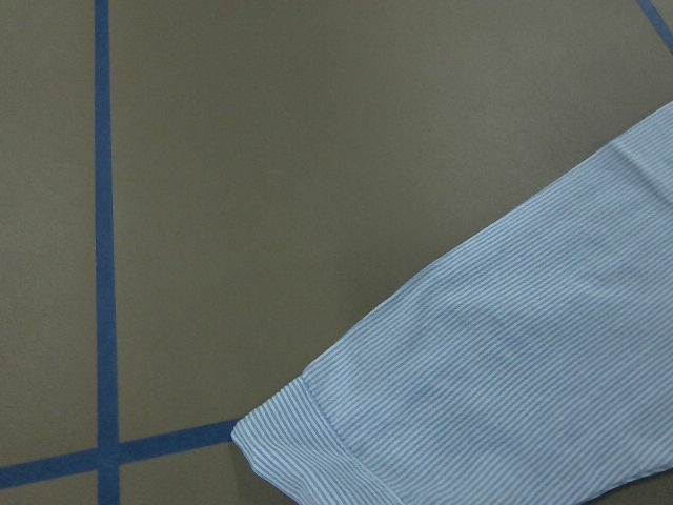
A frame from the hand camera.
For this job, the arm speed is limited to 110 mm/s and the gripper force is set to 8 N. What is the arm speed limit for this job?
The arm speed limit is 110 mm/s.

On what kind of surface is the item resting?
A flat brownish surface with dark blue lines

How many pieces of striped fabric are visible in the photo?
One

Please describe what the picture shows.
The picture shows a light blue piece of fabric with fine stripes lying on a brownish surface marked with dark blue lines.

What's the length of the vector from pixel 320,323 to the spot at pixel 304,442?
60 mm

